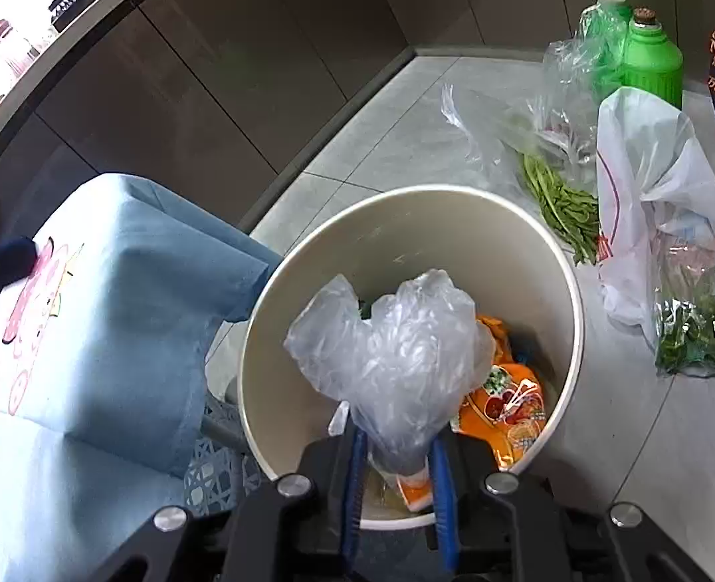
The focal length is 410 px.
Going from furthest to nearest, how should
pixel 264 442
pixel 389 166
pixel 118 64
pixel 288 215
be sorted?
pixel 288 215, pixel 389 166, pixel 118 64, pixel 264 442

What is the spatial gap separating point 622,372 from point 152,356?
0.633 meters

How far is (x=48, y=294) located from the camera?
25.5cm

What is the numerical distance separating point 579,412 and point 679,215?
38.3 centimetres

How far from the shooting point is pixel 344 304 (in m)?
0.115

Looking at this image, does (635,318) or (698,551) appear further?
(635,318)

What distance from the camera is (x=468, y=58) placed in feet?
3.836

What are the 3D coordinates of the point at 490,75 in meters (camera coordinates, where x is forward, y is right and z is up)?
(1.068, 0.388, 0.659)

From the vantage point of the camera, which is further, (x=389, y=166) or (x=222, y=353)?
(x=389, y=166)

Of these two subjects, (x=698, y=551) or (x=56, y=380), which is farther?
(x=698, y=551)

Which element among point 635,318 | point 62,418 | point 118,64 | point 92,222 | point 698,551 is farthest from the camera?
point 118,64

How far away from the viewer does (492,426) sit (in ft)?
0.764

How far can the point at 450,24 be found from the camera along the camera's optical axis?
3.558 ft

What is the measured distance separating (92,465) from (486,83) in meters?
1.248

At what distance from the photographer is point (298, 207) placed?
44.48 inches

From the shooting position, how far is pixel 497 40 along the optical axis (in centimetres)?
103.1

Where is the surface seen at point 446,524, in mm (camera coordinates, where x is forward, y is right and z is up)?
(69, 16, -45)

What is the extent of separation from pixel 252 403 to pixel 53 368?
0.122m

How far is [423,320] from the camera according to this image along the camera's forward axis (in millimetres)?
102

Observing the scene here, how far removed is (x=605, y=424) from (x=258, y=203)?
3.403 ft

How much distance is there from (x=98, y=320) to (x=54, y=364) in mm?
43

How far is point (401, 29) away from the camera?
1.232 meters

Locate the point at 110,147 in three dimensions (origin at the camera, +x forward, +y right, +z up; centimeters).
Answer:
(80.3, -59.5, 34.0)
